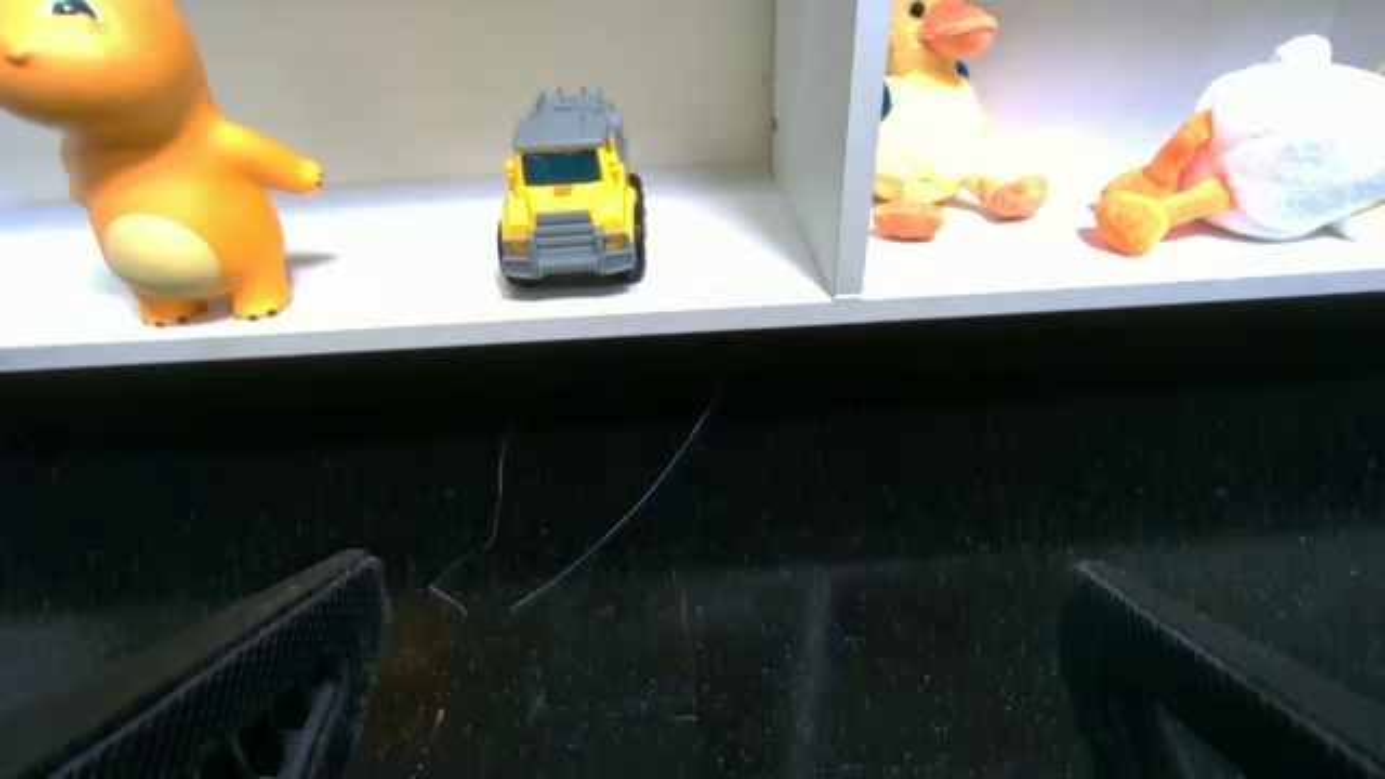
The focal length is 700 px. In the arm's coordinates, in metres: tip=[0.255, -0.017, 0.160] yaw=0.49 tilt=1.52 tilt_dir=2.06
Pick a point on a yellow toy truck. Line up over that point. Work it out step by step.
Yellow toy truck: at (576, 193)
Spot straight below the gripper: below the image
Offset right in the image: about -0.056 m
Offset up in the image: about 0.220 m
Image right, in the arm's axes = (cos(yaw), sin(yaw)) = (cos(0.49), sin(0.49)) = (0.882, 0.471)
Image up, in the arm's axes = (-sin(yaw), cos(yaw)) = (-0.471, 0.882)
Move = offset right * image right + offset up * image up = -0.056 * (0.882, 0.471) + 0.220 * (-0.471, 0.882) = (-0.153, 0.168) m
Goal = tip + move = (0.255, -0.017) + (-0.153, 0.168) = (0.102, 0.151) m
Distance to move = sqrt((-0.153)^2 + 0.168^2) = 0.227 m
Lined up before the move (within 0.02 m)? 0.227 >= 0.02, so no
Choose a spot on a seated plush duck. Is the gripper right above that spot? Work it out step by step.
Seated plush duck: at (940, 120)
Spot straight below the gripper: below the image
Offset right in the image: about 0.113 m
Offset up in the image: about 0.317 m
Image right, in the arm's axes = (cos(yaw), sin(yaw)) = (cos(0.49), sin(0.49)) = (0.882, 0.471)
Image up, in the arm's axes = (-sin(yaw), cos(yaw)) = (-0.471, 0.882)
Move = offset right * image right + offset up * image up = 0.113 * (0.882, 0.471) + 0.317 * (-0.471, 0.882) = (-0.050, 0.333) m
Goal = tip + move = (0.255, -0.017) + (-0.050, 0.333) = (0.205, 0.316) m
Distance to move = sqrt((-0.050)^2 + 0.333^2) = 0.337 m
Lined up (within 0.02 m)? 0.337 >= 0.02, so no
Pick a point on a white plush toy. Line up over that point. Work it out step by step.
White plush toy: at (1277, 150)
Spot straight below the gripper: below the image
Offset right in the image: about 0.239 m
Offset up in the image: about 0.257 m
Image right, in the arm's axes = (cos(yaw), sin(yaw)) = (cos(0.49), sin(0.49)) = (0.882, 0.471)
Image up, in the arm's axes = (-sin(yaw), cos(yaw)) = (-0.471, 0.882)
Move = offset right * image right + offset up * image up = 0.239 * (0.882, 0.471) + 0.257 * (-0.471, 0.882) = (0.090, 0.339) m
Goal = tip + move = (0.255, -0.017) + (0.090, 0.339) = (0.345, 0.322) m
Distance to move = sqrt(0.090^2 + 0.339^2) = 0.351 m
Lined up before the move (within 0.02 m)? 0.351 >= 0.02, so no
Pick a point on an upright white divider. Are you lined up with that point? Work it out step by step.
Upright white divider: at (819, 130)
Spot straight below the gripper: below the image
Offset right in the image: about 0.046 m
Offset up in the image: about 0.263 m
Image right, in the arm's axes = (cos(yaw), sin(yaw)) = (cos(0.49), sin(0.49)) = (0.882, 0.471)
Image up, in the arm's axes = (-sin(yaw), cos(yaw)) = (-0.471, 0.882)
Move = offset right * image right + offset up * image up = 0.046 * (0.882, 0.471) + 0.263 * (-0.471, 0.882) = (-0.083, 0.254) m
Goal = tip + move = (0.255, -0.017) + (-0.083, 0.254) = (0.172, 0.237) m
Distance to move = sqrt((-0.083)^2 + 0.254^2) = 0.267 m
Lined up (within 0.02 m)? 0.267 >= 0.02, so no
